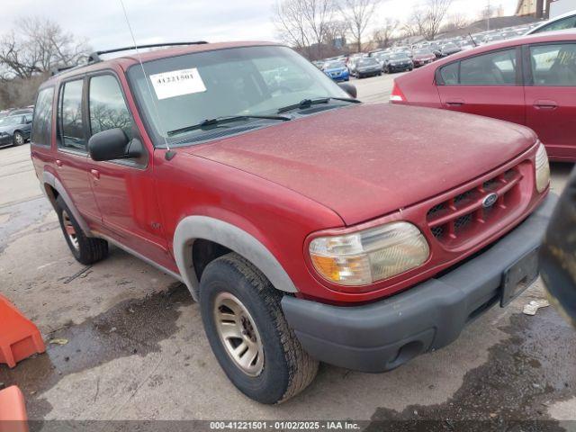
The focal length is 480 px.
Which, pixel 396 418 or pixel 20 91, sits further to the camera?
pixel 20 91

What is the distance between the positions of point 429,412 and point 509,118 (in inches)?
154

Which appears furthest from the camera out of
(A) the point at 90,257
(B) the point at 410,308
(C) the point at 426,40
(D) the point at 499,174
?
(C) the point at 426,40

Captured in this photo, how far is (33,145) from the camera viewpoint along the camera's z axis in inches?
193

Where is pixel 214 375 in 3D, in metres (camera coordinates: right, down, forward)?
(-0.44, 0.96, 2.86)

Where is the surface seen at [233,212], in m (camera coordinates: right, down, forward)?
(-0.25, -0.01, 2.21)

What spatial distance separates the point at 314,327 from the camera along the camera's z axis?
1971 mm

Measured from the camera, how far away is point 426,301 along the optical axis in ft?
6.28

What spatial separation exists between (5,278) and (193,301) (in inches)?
95.3

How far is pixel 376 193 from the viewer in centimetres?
194

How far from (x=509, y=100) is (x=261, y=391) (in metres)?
4.34

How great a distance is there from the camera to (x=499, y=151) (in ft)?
7.72

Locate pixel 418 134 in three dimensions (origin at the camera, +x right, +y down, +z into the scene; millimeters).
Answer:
(685, -429, 2512)

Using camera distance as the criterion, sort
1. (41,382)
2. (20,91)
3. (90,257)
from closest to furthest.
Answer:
(41,382), (90,257), (20,91)

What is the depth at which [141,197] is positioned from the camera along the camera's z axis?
2.95 m

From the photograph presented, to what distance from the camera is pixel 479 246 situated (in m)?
2.15

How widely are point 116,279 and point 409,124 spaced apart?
3.06 m

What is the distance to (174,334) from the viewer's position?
3.36m

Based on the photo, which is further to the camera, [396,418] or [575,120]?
[575,120]

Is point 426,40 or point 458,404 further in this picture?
point 426,40

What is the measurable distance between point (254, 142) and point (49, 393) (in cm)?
199

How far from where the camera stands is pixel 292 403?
254 cm

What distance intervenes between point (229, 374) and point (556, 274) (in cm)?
192
